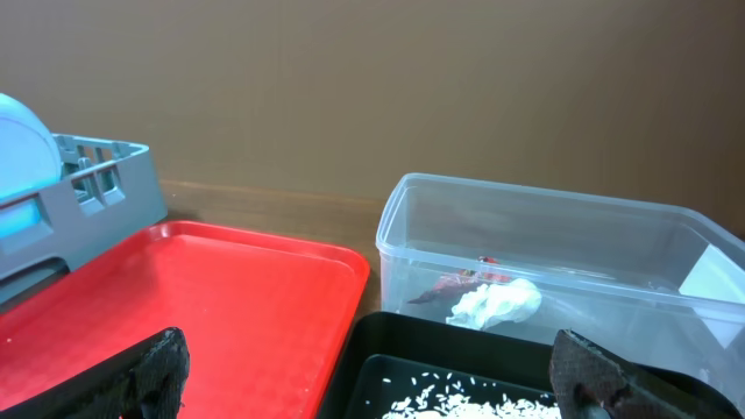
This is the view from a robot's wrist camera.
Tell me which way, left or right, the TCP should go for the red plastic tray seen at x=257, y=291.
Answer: left
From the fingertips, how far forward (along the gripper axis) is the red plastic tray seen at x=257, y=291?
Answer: About 25.5 centimetres.
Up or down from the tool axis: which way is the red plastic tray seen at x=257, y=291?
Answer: Down.
